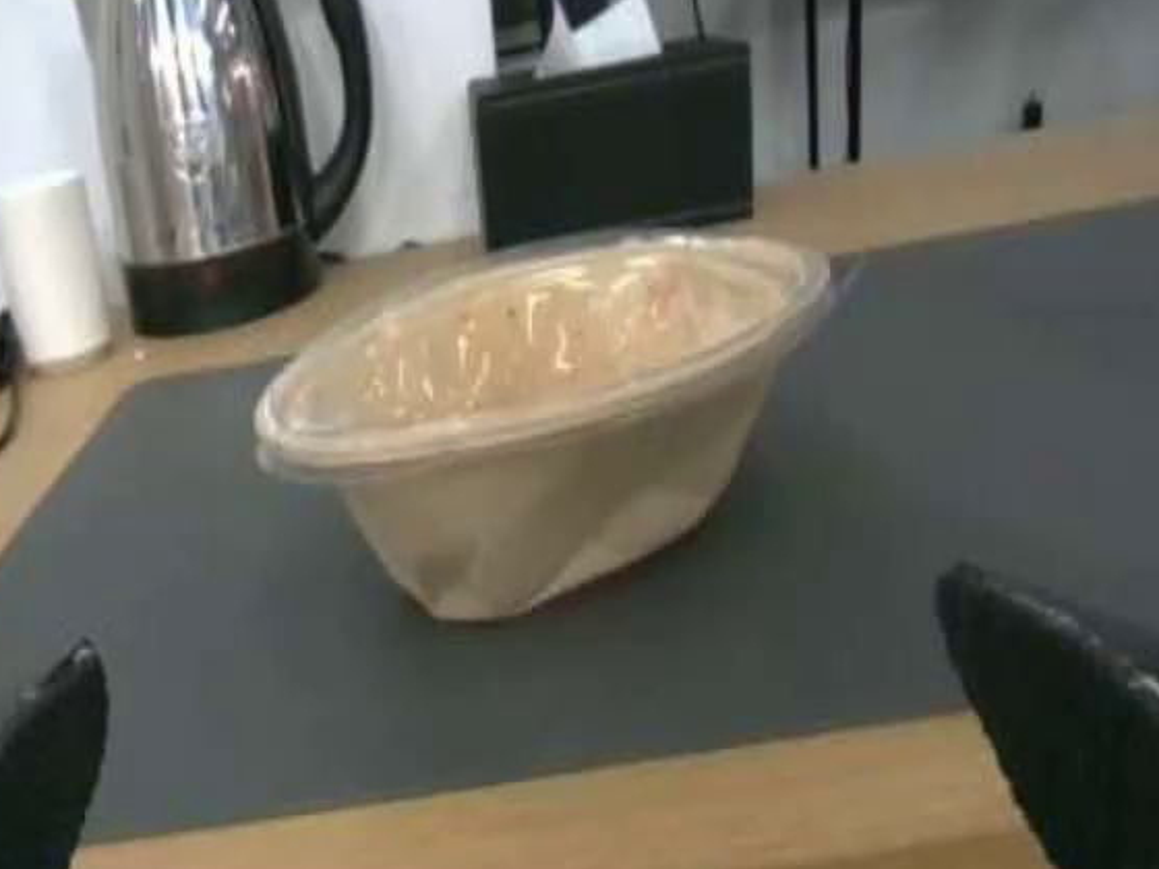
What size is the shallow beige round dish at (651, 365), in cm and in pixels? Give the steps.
Physical span ≈ 16.7 cm
Endpoints: (348, 502), (828, 285)
Span in the image = √((828 - 348)² + (502 - 285)²) = 527 px
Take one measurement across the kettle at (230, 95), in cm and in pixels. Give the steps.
Physical span ≈ 19.7 cm
Endpoints: (100, 118), (369, 71)
Span in the image = √((369 - 100)² + (118 - 71)²) = 273 px
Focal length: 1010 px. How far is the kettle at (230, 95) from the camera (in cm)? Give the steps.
Depth = focal length × physical span / span in the image = 1010 × 19.7 / 273 = 72.9 cm
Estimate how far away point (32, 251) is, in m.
0.69
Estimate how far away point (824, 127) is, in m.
2.70
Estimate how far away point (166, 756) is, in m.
0.32
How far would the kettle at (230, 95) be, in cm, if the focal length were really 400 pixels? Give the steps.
Depth = focal length × physical span / span in the image = 400 × 19.7 / 273 = 28.9 cm
